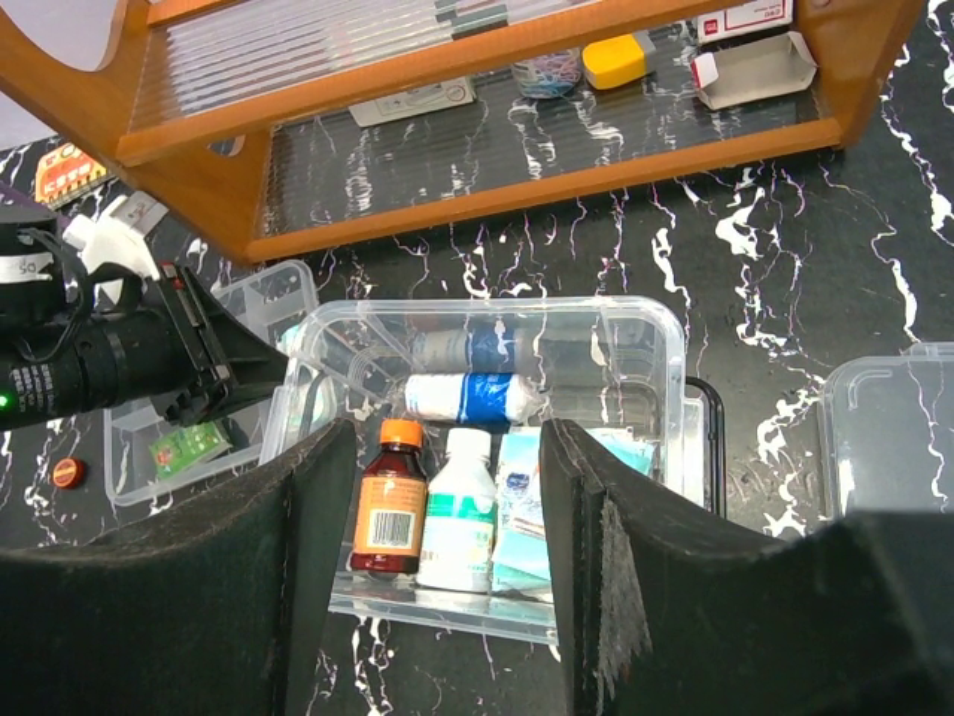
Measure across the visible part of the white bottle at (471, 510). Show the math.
Physical span ≈ 4.2 cm
Edge pixels: (429, 505), (495, 513)
Span in pixels = √((495 − 429)² + (513 − 505)²) = 66 px
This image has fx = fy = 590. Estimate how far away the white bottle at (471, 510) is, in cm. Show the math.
Depth = focal length × physical span / span in pixels = 590 × 4.2 / 66 = 37.5 cm
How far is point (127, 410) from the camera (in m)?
0.508
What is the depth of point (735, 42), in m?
0.460
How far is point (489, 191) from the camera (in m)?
0.464
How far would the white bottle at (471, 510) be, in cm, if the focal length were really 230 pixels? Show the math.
Depth = focal length × physical span / span in pixels = 230 × 4.2 / 66 = 14.6 cm
